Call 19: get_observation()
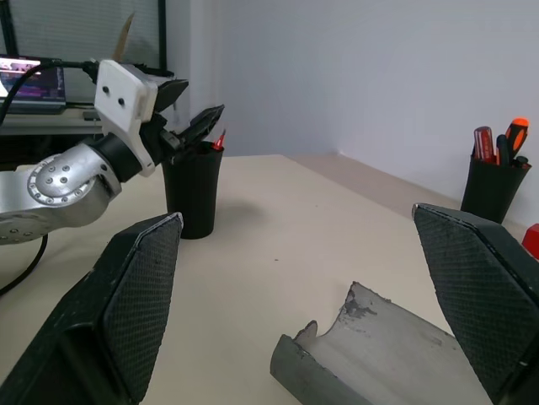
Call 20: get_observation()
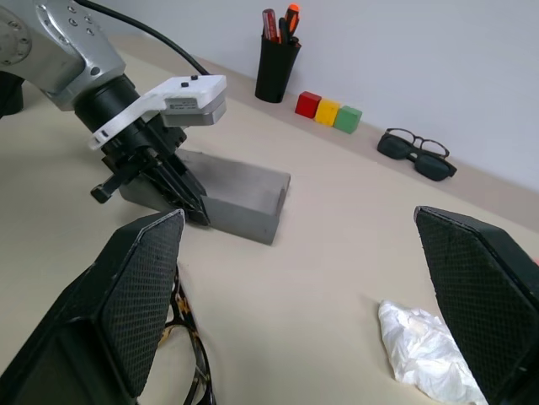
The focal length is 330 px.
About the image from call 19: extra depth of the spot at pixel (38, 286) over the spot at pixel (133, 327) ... 25.9 centimeters
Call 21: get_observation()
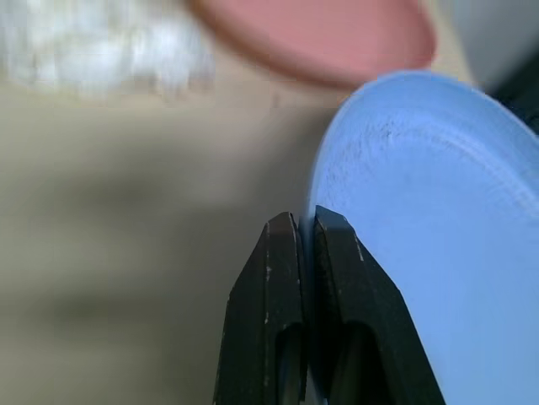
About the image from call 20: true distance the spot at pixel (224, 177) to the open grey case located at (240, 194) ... 3.0 centimeters
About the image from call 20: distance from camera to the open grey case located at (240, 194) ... 36.0 centimeters
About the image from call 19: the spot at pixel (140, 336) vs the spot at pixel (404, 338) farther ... The spot at pixel (404, 338)
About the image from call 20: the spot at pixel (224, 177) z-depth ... 37.3 centimeters
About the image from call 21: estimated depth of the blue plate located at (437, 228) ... 14.8 centimeters
